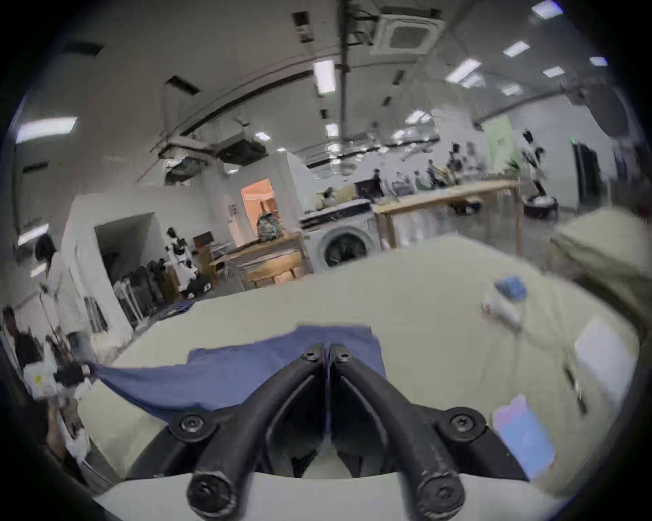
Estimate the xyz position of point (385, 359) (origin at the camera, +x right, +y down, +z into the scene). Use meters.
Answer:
(0.147, 0.245, 0.423)

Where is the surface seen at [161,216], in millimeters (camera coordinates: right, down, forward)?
(-4453, -1206, 3892)

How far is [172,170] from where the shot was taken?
416.1 cm

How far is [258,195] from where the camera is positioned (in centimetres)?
617.5

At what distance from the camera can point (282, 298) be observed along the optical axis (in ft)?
3.479

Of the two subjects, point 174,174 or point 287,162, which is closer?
point 174,174

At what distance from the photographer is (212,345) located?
0.652m

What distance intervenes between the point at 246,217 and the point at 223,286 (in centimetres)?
332.7

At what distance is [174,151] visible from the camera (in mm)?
3700

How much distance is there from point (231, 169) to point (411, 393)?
24.870 ft

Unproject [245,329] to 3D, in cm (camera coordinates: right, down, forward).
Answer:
(-34.6, 29.8, 75.2)

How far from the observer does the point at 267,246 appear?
1.718 metres

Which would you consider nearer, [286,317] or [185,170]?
[286,317]

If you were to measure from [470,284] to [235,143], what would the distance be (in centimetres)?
558.4

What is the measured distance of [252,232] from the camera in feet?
21.334

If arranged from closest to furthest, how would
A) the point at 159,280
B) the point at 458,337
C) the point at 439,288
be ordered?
the point at 458,337 < the point at 439,288 < the point at 159,280

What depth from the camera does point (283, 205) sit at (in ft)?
20.348

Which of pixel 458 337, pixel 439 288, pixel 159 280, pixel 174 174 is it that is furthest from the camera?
pixel 174 174

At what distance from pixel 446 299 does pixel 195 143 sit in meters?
5.229

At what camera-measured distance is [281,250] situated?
1587mm

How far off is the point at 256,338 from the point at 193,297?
3.616m

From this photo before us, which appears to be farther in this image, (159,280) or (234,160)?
(234,160)

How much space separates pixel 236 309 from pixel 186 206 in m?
5.785
